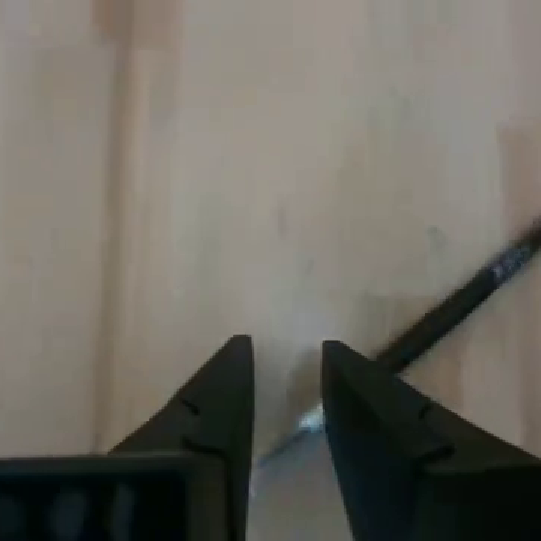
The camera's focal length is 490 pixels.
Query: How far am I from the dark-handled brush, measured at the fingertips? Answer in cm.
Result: 4.2 centimetres
